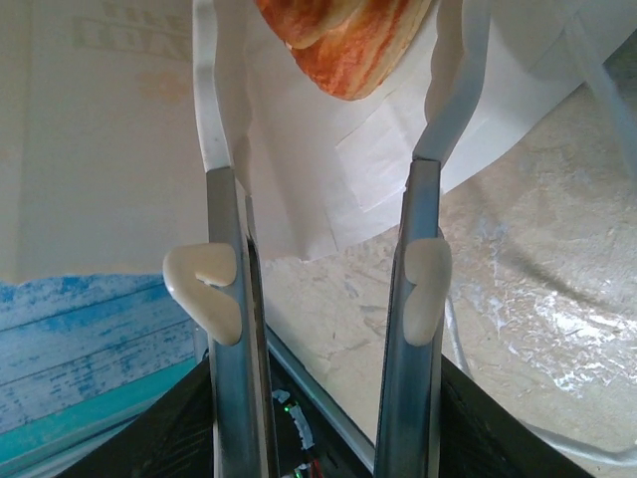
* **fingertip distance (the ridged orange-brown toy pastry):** 0.12 m
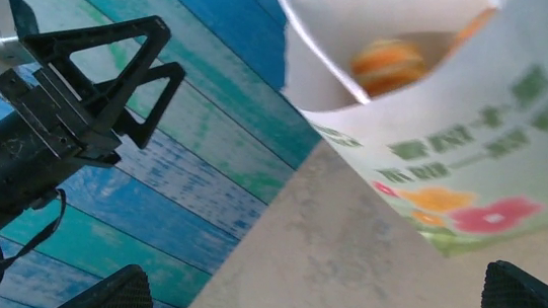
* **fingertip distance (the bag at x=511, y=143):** 0.17 m
